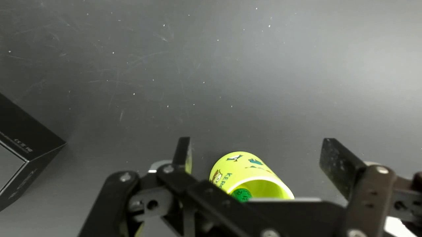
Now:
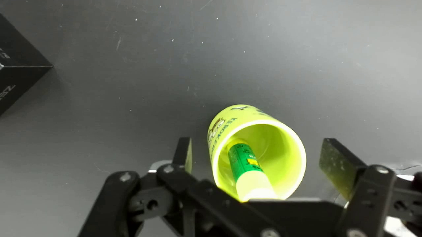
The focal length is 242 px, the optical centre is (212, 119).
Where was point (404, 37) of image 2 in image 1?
[370, 72]
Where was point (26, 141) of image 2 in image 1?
[48, 211]
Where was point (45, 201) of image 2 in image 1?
out of view
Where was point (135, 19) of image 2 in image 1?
[133, 94]
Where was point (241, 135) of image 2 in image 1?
hidden
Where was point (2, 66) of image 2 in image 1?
[28, 161]
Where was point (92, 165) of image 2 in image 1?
hidden
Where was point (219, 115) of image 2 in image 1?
[217, 164]
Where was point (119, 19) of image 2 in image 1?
[119, 96]
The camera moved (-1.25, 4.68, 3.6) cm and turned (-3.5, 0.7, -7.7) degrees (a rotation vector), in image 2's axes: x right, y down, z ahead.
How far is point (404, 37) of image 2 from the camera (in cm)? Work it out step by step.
In image 1: (370, 72)
Lens distortion: small
Corrected for the turn = (370, 72) rotated by (3.5, -0.7, 7.7) degrees = (373, 79)
Parallax in y = 79 - 37 = 42 px
Pixels from centre = 79 - 119 = -40 px
Depth = (focal length * move down - pixels from centre * move ahead) / parallax = (242 * 4.68 - (-40) * 3.6) / 42 = (1132.56 - (-144)) / 42 = 1276.56 / 42 = 30.4 cm
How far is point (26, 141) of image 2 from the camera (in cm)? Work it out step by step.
In image 1: (48, 211)
Lens distortion: small
Corrected for the turn = (48, 211) rotated by (3.5, -0.7, 7.7) degrees = (37, 173)
Parallax in y = 173 - 141 = 32 px
Pixels from centre = 173 - 119 = 54 px
Depth = (focal length * move down - pixels from centre * move ahead) / parallax = (242 * 4.68 - 54 * 3.6) / 32 = (1132.56 - 194.4) / 32 = 938.16 / 32 = 29.3 cm
